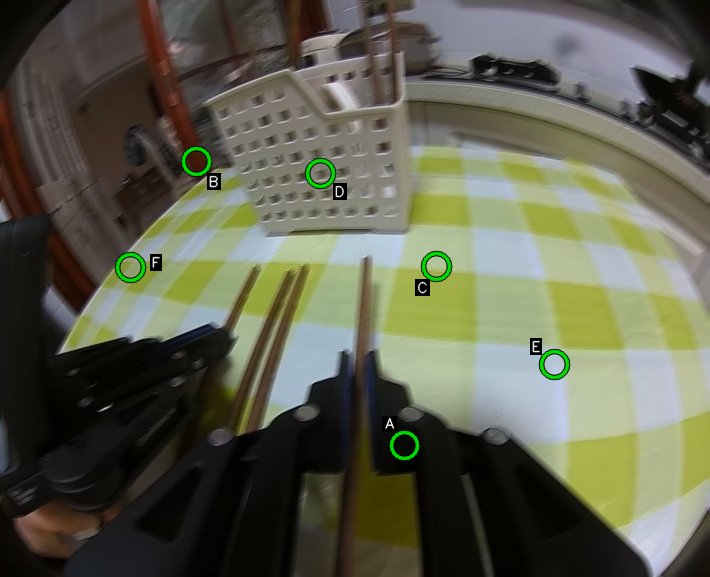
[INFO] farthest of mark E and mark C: Mark C
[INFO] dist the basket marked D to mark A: 19.2cm
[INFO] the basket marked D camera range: 19.8cm
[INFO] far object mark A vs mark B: Mark B
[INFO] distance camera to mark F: 30.8cm
